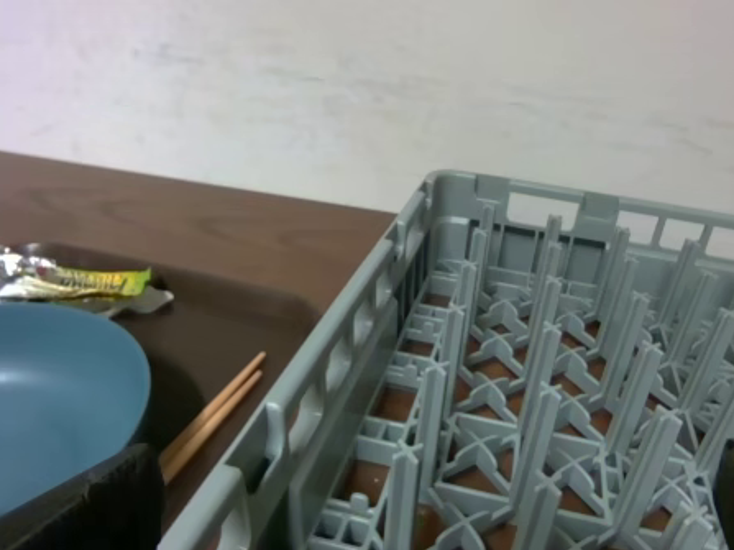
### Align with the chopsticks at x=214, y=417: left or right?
Left, judging by the image.

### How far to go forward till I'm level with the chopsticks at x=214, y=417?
18.6 centimeters or so.

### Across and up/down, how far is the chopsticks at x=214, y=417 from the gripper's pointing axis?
You'd move 14.0 centimeters left and 13.0 centimeters down.

